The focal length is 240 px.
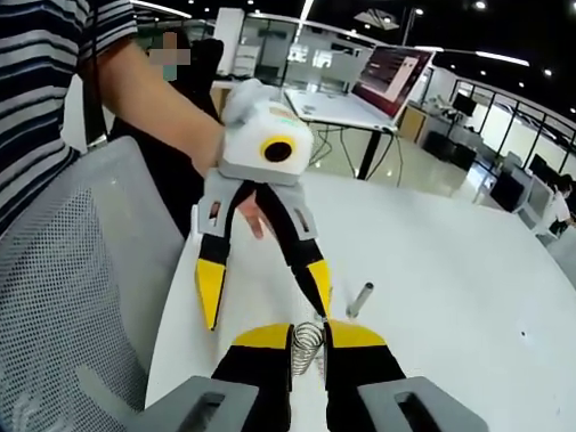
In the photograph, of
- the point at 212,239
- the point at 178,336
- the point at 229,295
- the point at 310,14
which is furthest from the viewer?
the point at 310,14

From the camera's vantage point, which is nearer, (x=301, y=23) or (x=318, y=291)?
(x=318, y=291)

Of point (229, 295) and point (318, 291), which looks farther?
point (229, 295)

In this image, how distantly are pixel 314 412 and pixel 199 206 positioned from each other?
0.218 m

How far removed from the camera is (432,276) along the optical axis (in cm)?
35.7

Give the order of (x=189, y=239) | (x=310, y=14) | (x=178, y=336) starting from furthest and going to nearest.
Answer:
(x=310, y=14) → (x=189, y=239) → (x=178, y=336)

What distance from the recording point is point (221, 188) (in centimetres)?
20.0

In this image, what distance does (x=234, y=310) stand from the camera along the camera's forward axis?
261 mm

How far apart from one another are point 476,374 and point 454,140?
16.960ft

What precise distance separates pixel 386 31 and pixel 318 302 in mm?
5965

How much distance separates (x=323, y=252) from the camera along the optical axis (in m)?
0.367

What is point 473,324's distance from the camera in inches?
10.78

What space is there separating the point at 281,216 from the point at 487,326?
0.392 m

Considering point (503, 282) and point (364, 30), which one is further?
point (364, 30)

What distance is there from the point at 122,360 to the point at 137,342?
0.108 feet

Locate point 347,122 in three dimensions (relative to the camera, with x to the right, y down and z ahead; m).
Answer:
(0.140, -0.226, 0.538)

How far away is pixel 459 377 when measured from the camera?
0.201 metres

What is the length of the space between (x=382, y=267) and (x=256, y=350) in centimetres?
32.6

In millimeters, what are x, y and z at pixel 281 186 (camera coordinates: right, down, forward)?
(-6, -28, 223)

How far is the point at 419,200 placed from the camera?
0.593m

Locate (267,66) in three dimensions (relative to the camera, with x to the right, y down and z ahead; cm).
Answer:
(-48.8, -327.4, 456.7)

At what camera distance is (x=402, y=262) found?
37.5 cm

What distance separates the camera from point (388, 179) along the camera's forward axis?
2766mm
